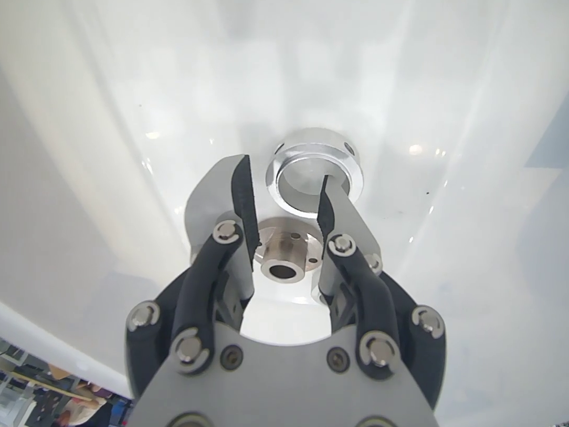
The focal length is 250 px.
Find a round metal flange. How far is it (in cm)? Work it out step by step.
Pixel: (307, 155)
Edges: (268, 189), (357, 154)
Span in the image = sqrt((357 - 268)**2 + (189 - 154)**2) = 96 px
Physical span ~ 5.0 cm
Distance = focal length * physical span / span in the image = 250 * 5.0 / 96 = 13.0 cm
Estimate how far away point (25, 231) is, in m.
0.151
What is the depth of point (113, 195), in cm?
18.2
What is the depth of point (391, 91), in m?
0.108
